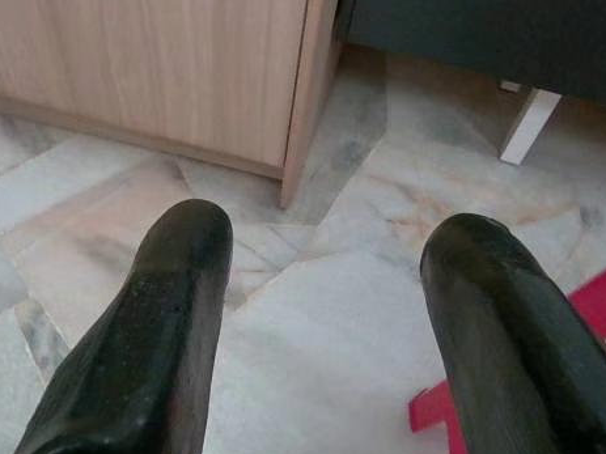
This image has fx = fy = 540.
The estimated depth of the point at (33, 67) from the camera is 0.771 metres.
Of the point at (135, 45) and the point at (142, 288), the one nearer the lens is the point at (142, 288).
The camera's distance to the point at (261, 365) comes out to 0.710 metres.
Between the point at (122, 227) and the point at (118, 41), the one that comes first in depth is the point at (118, 41).
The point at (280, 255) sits 0.826 metres from the camera.
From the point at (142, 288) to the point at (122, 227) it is 0.789 metres.
